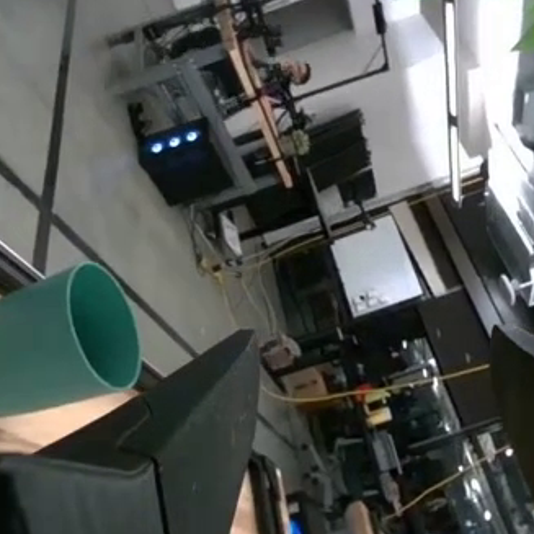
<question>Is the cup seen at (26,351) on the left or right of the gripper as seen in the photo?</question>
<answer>Left, I think.</answer>
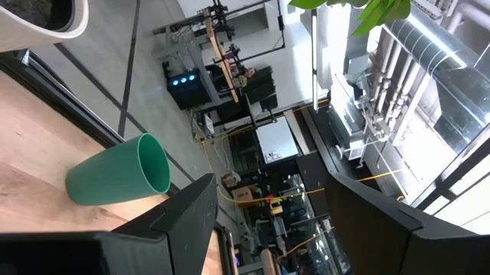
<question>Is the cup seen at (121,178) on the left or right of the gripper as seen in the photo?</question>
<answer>Left, I think.</answer>
